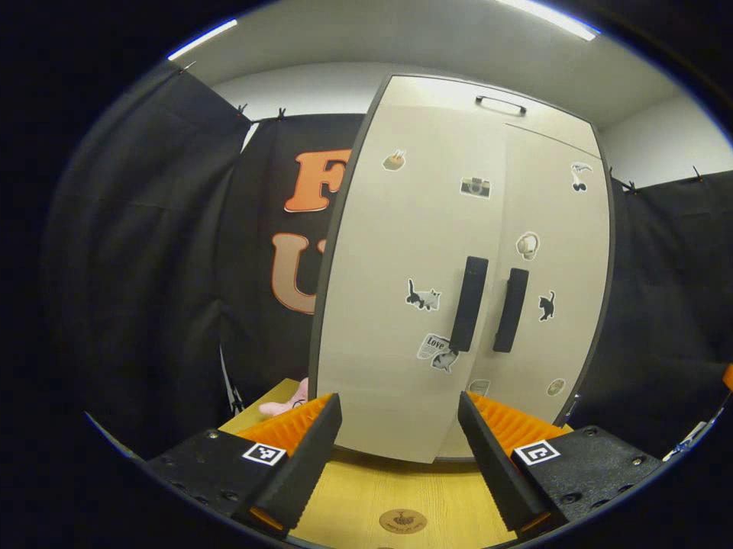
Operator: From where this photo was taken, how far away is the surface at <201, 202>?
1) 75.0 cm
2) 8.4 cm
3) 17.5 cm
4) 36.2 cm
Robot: 1)
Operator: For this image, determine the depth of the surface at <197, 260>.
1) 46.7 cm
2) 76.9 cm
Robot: 2)
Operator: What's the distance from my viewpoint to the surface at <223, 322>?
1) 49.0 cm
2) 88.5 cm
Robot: 2)
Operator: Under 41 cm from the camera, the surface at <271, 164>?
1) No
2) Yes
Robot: 1)
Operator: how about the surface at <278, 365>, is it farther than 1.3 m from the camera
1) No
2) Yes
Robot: 1)
